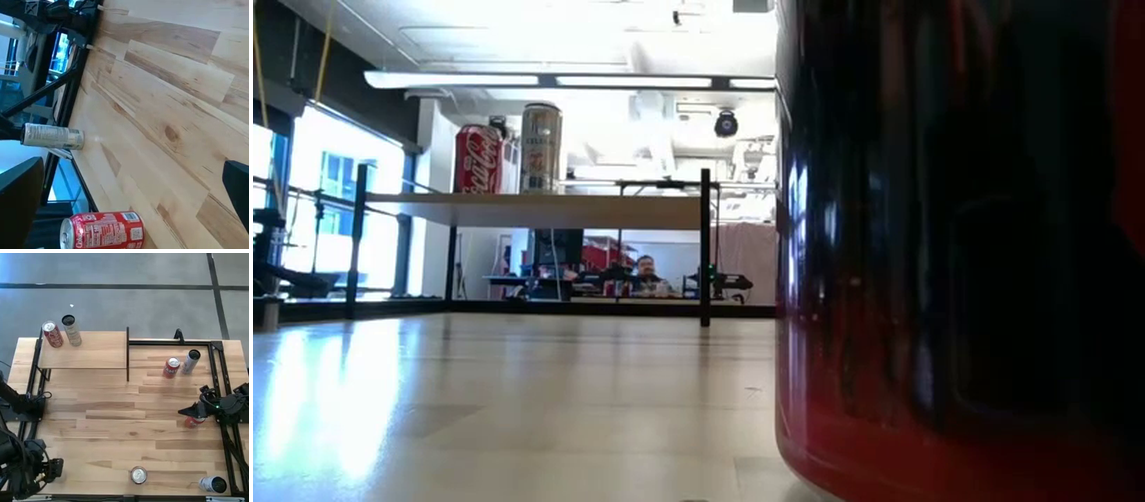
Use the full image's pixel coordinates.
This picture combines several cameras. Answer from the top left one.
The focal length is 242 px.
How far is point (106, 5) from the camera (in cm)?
63.8
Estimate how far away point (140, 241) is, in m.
0.381
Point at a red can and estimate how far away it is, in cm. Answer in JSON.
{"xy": [101, 233], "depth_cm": 34.8}
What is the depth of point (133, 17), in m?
0.511
